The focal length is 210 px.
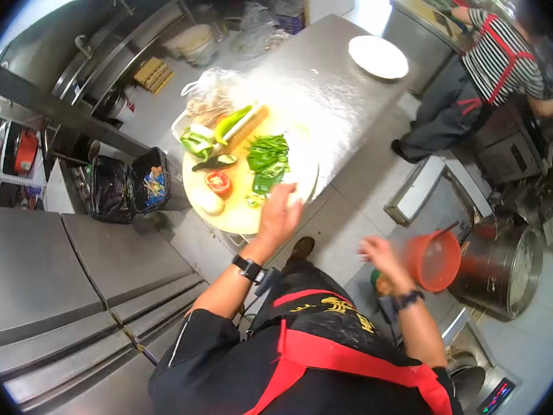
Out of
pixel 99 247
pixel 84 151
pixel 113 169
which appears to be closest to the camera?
pixel 99 247

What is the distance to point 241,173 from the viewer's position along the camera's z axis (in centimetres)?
61.2

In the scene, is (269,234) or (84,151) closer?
(269,234)

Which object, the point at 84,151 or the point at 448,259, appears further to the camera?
the point at 84,151

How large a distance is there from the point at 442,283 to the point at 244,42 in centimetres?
265.3

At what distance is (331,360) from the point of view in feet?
0.603

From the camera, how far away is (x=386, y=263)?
420mm

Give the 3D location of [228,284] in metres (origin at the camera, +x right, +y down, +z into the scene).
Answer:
(-0.095, 0.150, 0.391)

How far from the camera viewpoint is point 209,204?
60.3cm

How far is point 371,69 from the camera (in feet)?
1.946

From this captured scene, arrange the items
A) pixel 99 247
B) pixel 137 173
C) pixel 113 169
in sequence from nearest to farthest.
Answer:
1. pixel 99 247
2. pixel 113 169
3. pixel 137 173

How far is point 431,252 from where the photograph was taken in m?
0.995

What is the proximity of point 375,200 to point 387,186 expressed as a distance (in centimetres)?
15.1

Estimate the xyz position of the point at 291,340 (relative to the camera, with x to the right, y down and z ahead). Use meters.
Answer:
(0.016, 0.145, 0.200)

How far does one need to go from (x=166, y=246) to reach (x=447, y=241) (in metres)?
1.801

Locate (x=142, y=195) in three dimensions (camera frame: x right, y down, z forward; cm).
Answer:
(-86.7, -7.8, 117.9)

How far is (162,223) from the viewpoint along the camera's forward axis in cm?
143.7

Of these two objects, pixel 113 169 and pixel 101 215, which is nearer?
pixel 101 215

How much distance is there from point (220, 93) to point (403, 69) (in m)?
0.670

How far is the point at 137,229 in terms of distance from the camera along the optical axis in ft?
3.620

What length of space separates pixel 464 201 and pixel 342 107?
1494 mm

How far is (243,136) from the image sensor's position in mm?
624

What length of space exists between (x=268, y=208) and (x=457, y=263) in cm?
150.1
